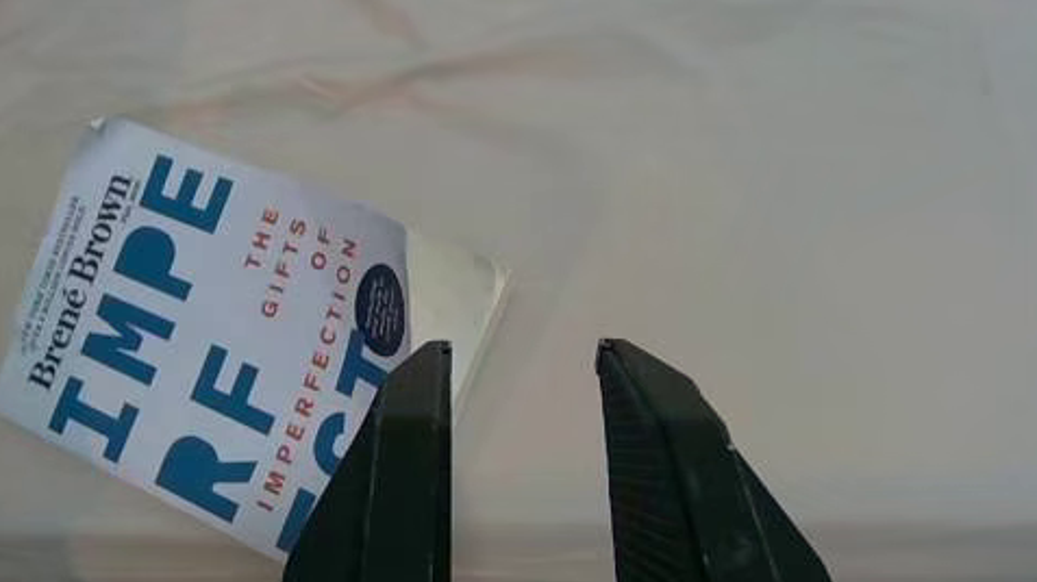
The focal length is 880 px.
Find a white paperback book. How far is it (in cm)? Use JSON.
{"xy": [214, 318], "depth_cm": 37.4}
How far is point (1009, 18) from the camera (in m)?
0.395
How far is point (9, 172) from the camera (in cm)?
44.8
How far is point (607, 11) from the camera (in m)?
0.432
